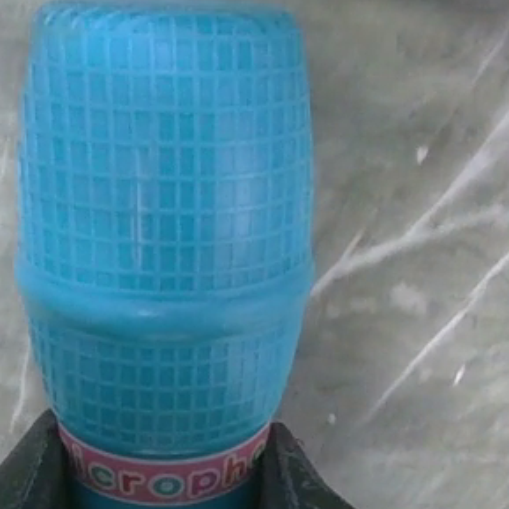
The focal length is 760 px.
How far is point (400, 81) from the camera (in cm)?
13.8
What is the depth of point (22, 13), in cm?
12.3
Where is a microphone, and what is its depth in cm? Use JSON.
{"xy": [166, 145], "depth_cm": 9.4}
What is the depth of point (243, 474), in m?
0.122
